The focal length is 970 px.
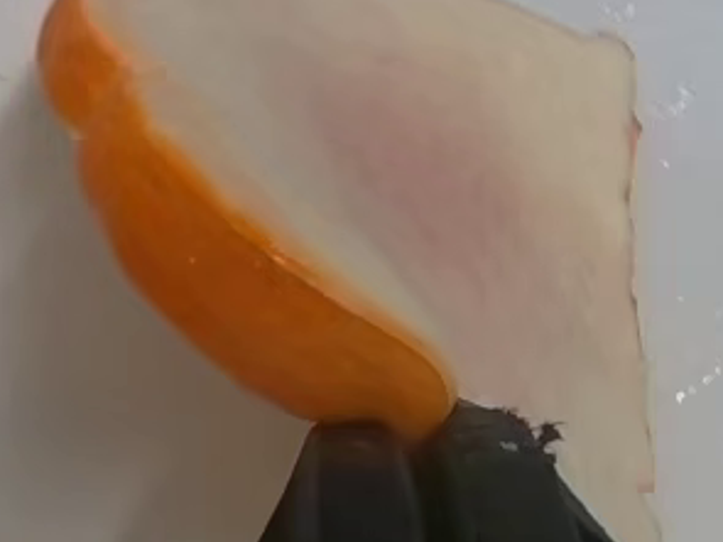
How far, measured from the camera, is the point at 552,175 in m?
0.159

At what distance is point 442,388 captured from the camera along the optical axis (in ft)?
0.267

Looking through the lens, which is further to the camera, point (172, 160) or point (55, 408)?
point (55, 408)

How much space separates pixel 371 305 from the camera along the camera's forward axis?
83mm

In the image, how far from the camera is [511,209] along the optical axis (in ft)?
0.484

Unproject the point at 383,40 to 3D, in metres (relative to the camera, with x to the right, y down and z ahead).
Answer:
(0.003, -0.035, 0.153)

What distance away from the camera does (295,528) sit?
0.238 ft

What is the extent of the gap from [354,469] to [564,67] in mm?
121

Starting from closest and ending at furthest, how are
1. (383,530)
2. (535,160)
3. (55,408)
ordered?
(383,530) < (55,408) < (535,160)

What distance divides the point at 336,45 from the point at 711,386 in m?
0.089

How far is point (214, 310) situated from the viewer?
86mm

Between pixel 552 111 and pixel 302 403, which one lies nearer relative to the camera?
pixel 302 403

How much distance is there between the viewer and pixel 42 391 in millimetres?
126

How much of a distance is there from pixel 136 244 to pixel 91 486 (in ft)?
0.144

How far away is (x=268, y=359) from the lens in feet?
0.277

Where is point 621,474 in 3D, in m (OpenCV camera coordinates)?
(0.038, 0.030, 0.142)

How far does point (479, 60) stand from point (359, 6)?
2.3cm

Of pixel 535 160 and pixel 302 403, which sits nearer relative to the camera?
pixel 302 403

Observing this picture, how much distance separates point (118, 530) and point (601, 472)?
0.221 ft

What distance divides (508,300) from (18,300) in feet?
0.221

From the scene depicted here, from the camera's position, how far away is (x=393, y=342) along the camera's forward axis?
81 mm

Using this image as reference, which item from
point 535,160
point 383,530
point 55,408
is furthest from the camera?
point 535,160

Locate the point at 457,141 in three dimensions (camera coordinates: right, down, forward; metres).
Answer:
(0.014, -0.019, 0.148)
